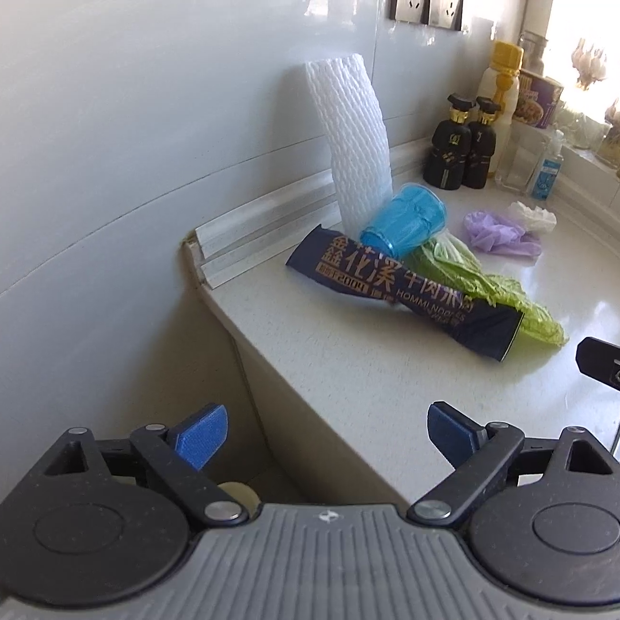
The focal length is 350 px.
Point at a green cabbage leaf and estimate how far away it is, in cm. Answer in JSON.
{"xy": [488, 291], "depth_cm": 28.2}
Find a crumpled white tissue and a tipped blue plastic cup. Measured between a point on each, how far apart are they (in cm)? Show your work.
Crumpled white tissue: pixel (533, 215), depth ≈ 37.4 cm
Tipped blue plastic cup: pixel (404, 222), depth ≈ 32.0 cm
Gap in the image plane ≈ 19.0 cm
Depth gap = 37.4 - 32.0 = 5.4 cm
Distance = √(gap in the image plane² + depth gap²) = √(19.0² + 5.4²) = 19.8 cm
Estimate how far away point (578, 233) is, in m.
0.423
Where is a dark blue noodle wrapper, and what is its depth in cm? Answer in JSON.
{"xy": [407, 296], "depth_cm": 28.2}
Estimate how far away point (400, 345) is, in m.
0.294
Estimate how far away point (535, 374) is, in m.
0.277
